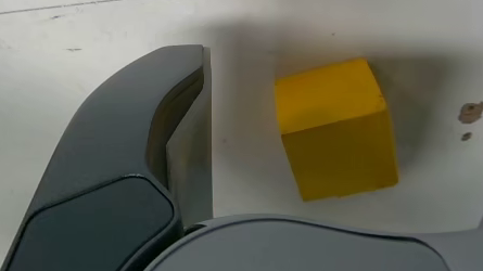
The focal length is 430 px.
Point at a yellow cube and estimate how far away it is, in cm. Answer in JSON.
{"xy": [334, 121], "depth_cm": 15.2}
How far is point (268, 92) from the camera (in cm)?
19.7
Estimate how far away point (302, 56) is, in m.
0.18
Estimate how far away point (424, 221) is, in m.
0.23
